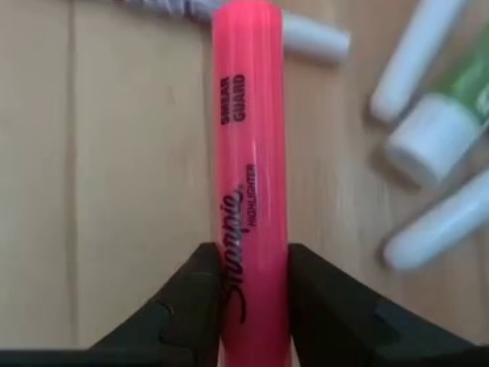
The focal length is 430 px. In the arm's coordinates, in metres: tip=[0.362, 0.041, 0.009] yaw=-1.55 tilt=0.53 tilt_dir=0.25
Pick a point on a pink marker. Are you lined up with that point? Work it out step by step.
Pink marker: pixel (249, 171)
Going straight down, the gripper lands at: (252, 256)
Gap right in the image ≈ -0.001 m
Gap up in the image ≈ 0.019 m
Image right, in the arm's axes = (cos(yaw), sin(yaw)) = (cos(-1.55), sin(-1.55)) = (0.021, -1.000)
Image up, in the arm's axes = (-sin(yaw), cos(yaw)) = (1.000, 0.021)
Move = gap right × image right + gap up × image up = -0.001 × (0.021, -1.000) + 0.019 × (1.000, 0.021) = (0.019, 0.001) m
Goal = tip + move = (0.362, 0.041) + (0.019, 0.001) = (0.381, 0.042) m
Distance to move = √(0.019² + 0.001²) = 0.019 m
Lined up (within 0.02 m)? 0.019 < 0.02, so yes
